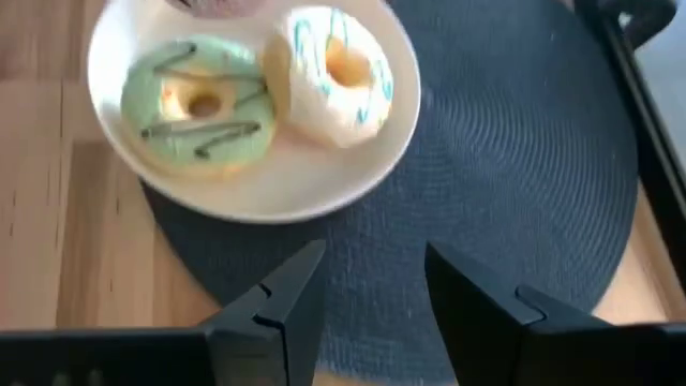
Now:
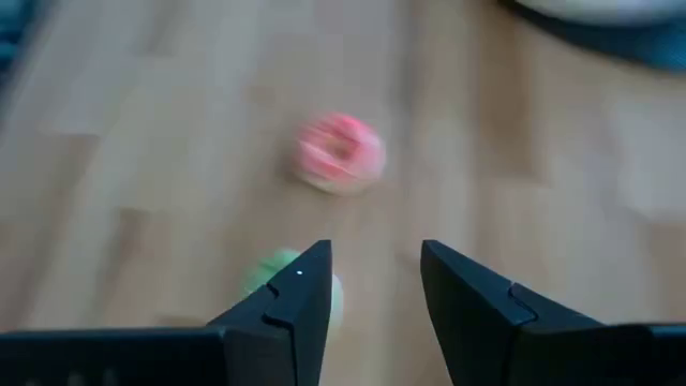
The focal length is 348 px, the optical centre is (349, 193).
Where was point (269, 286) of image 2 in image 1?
on the gripper
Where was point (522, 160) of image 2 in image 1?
out of view
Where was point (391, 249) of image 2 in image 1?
out of view
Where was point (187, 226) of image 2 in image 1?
out of view
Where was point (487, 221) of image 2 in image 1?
out of view
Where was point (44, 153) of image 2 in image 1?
out of view
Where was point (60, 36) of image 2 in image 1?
out of view
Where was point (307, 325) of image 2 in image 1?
on the gripper
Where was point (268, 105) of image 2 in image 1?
out of view
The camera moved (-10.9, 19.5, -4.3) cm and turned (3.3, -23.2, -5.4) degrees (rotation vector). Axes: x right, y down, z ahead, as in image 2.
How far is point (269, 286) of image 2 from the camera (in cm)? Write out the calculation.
Match in image 1: it moves with the camera, so can't triangulate
Depth by eye ≈ 7.3 cm
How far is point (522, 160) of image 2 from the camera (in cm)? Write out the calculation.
Match in image 1: out of view, so can't triangulate
Depth by eye ≈ 20.9 cm
